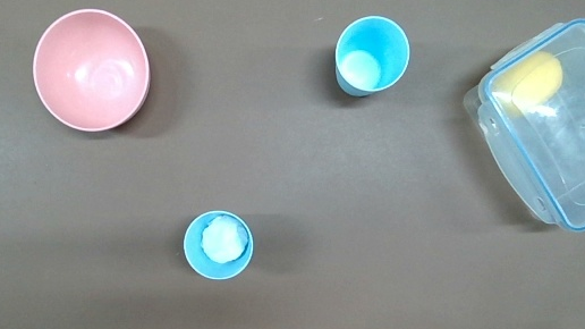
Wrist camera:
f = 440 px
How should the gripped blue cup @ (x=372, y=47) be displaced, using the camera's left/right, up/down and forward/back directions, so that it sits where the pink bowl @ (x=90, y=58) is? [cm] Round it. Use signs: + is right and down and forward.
[-34, 1, 1]

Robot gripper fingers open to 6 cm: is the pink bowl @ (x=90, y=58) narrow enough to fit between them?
no

